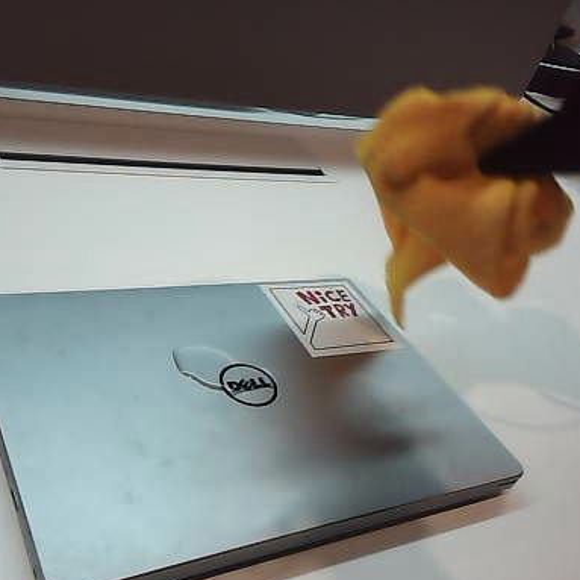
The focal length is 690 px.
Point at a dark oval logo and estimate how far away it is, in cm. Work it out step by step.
Pixel: (250, 385)
Opposite edges: (220, 380), (276, 389)
Size in pixels = √((276 - 220)² + (389 - 380)²) = 57 px
Physical size ≈ 3.8 cm
Depth = focal length × physical size / size in pixels = 690 × 3.8 / 57 = 46.0 cm
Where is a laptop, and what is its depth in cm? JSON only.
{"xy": [190, 430], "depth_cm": 40.7}
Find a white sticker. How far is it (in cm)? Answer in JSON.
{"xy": [324, 312], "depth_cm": 54.7}
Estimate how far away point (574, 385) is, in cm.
60.5
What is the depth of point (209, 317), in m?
0.50
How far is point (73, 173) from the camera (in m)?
0.65
